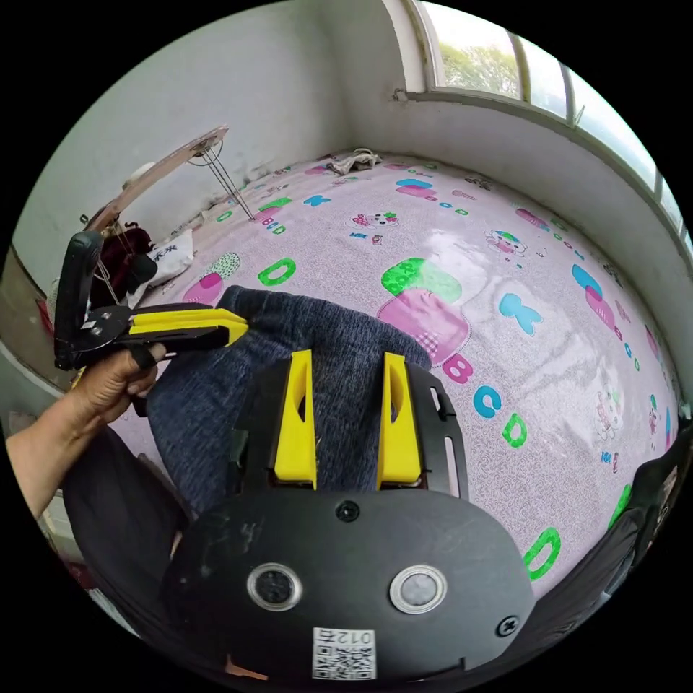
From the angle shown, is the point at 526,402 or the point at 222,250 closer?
the point at 526,402

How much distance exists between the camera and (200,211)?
117.1cm

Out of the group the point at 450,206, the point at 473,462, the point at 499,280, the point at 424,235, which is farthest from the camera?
the point at 450,206

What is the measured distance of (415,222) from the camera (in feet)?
1.966

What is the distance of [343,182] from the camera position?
89.8 cm

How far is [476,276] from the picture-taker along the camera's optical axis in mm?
452

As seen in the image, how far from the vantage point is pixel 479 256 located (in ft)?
1.604

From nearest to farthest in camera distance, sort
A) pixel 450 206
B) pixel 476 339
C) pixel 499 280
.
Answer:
pixel 476 339
pixel 499 280
pixel 450 206

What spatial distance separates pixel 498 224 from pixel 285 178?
146.7 cm

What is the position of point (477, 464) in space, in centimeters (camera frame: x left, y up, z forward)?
(-21.3, -18.5, 26.2)

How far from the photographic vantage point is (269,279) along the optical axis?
0.534 metres

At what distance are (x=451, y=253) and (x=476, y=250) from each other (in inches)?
3.95

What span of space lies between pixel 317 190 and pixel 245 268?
679 mm

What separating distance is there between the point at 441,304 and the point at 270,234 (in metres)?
0.673

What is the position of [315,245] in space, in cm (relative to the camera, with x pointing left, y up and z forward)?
(10.7, 34.2, 58.8)

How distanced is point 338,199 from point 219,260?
1.913 ft

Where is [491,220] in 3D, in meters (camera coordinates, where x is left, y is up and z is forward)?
(-0.585, 0.536, 0.592)

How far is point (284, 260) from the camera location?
1.866 ft

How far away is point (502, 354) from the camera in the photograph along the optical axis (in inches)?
13.56

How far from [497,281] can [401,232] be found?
33.0cm

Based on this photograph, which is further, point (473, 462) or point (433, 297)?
point (433, 297)

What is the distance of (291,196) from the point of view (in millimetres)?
888

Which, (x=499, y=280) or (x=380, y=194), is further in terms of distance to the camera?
(x=380, y=194)
